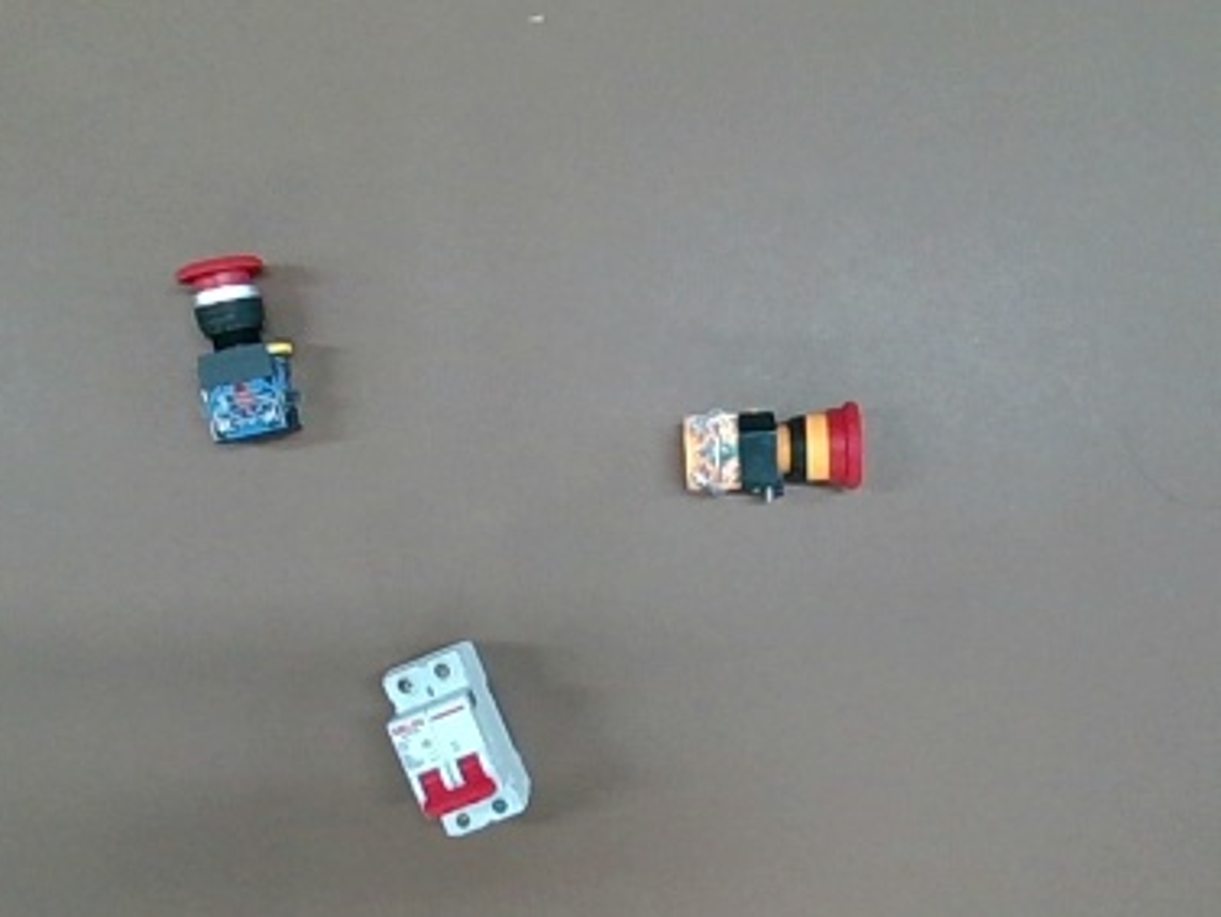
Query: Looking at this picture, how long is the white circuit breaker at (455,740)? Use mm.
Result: Roughly 78 mm
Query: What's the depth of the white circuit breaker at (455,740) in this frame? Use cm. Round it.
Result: Roughly 52 cm
